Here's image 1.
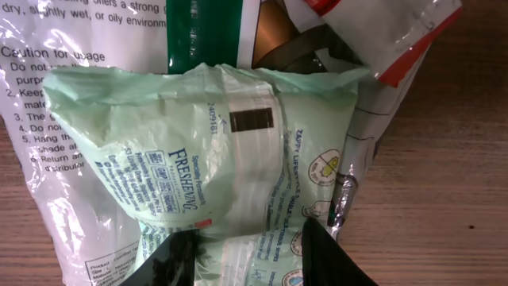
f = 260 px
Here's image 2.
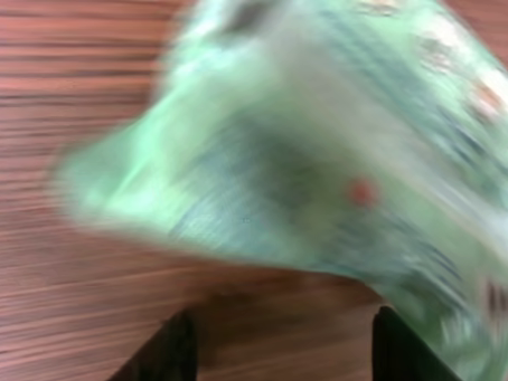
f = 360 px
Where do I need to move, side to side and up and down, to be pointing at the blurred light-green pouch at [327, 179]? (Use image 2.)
1.0 centimetres to the right / 3.3 centimetres up
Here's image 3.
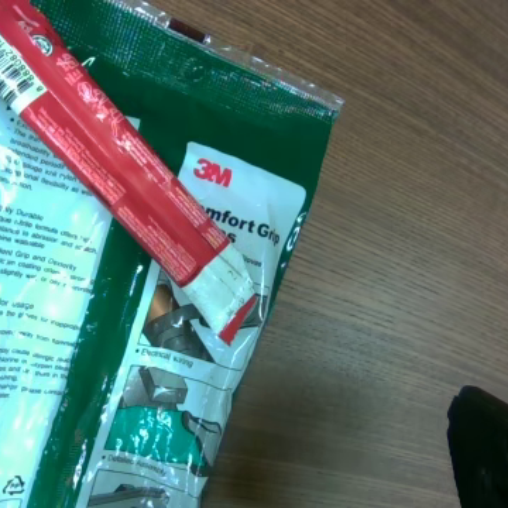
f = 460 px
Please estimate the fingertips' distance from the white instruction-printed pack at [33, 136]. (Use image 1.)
7.8 centimetres
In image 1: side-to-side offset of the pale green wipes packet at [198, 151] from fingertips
1.3 centimetres to the left
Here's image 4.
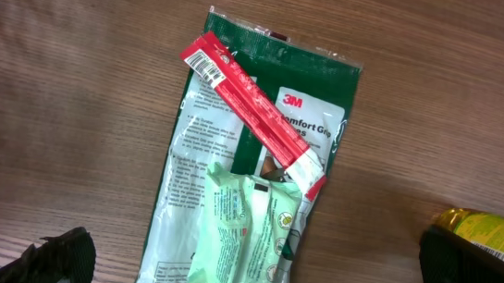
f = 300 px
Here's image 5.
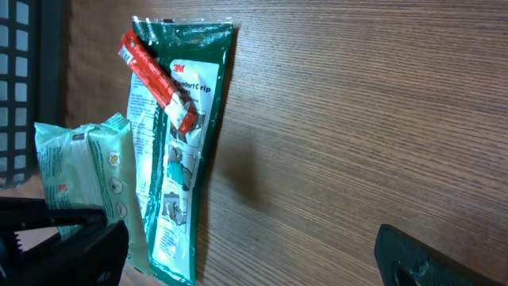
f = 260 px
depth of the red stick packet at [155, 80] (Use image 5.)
27.2 centimetres
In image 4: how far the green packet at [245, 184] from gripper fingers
12.9 centimetres
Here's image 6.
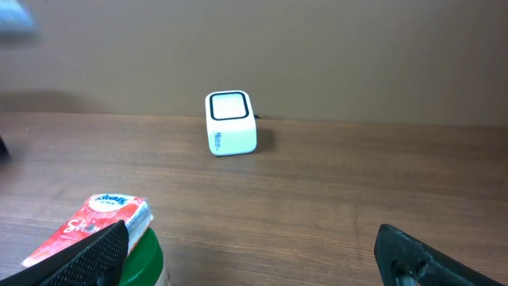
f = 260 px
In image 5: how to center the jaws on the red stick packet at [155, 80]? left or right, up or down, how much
10.3 centimetres to the left / 1.9 centimetres up
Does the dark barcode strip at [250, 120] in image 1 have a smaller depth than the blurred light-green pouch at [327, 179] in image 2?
yes
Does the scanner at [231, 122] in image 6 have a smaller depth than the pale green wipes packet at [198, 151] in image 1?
no
